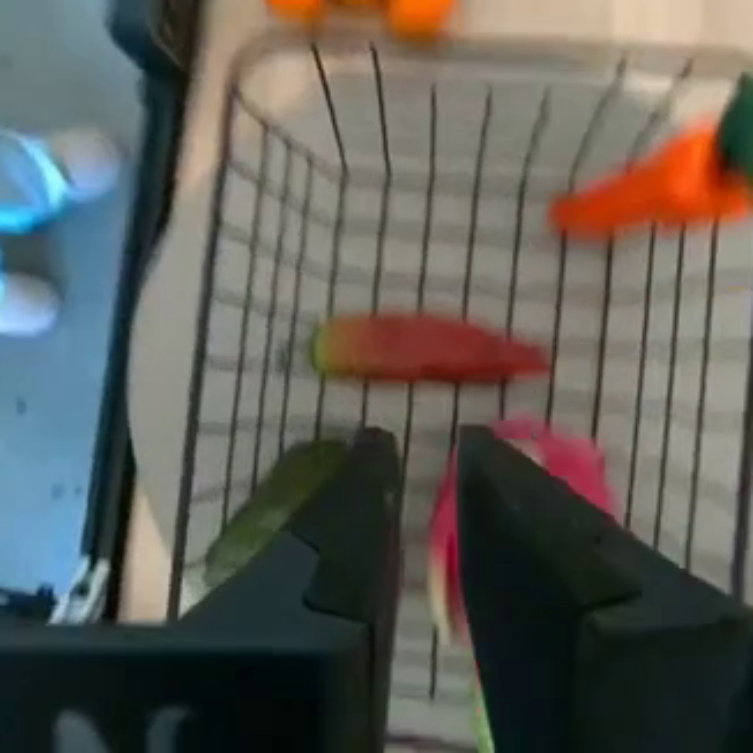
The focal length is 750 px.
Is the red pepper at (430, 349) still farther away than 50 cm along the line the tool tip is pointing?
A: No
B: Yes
A: No

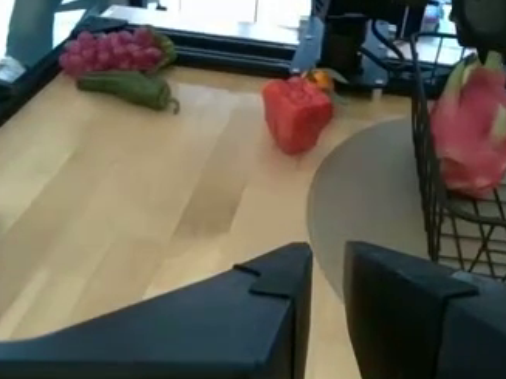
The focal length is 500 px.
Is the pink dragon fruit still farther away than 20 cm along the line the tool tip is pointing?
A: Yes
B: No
A: Yes

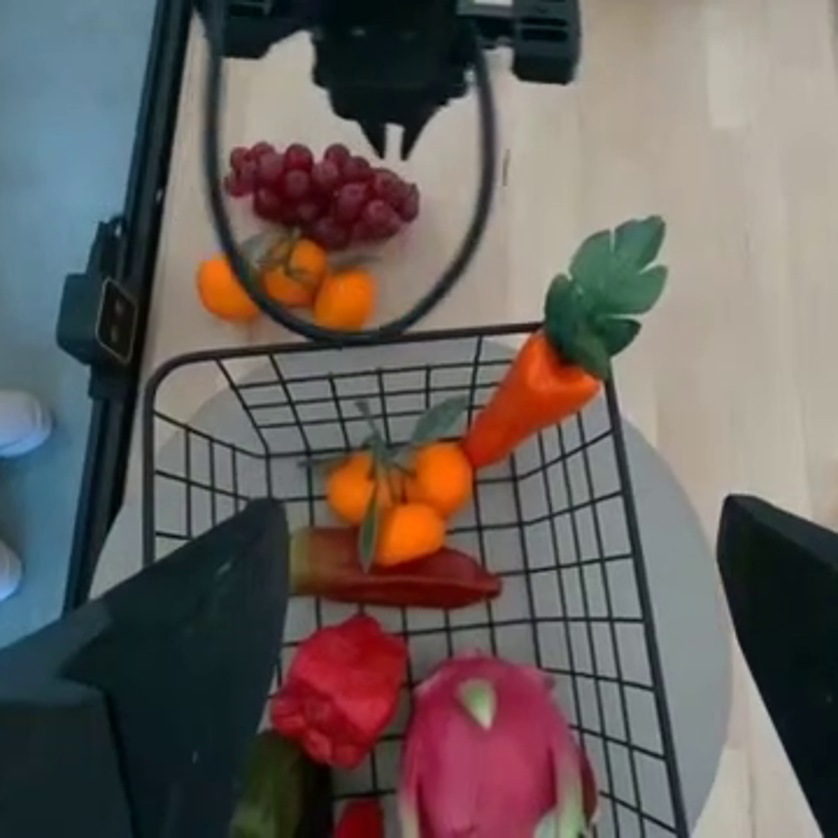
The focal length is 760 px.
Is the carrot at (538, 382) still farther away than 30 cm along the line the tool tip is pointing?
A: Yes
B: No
B: No

